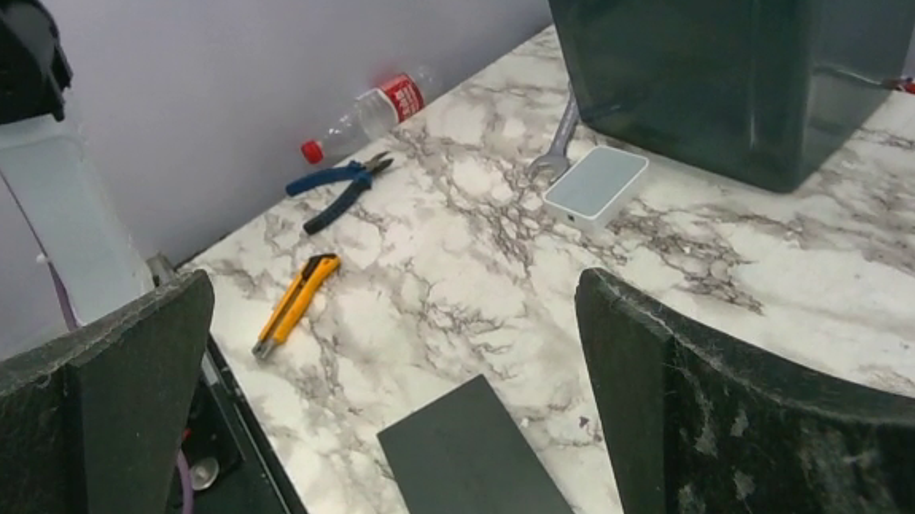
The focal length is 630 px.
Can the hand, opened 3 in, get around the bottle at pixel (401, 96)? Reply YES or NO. YES
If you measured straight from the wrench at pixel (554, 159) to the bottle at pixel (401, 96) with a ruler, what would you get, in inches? 10.5 in
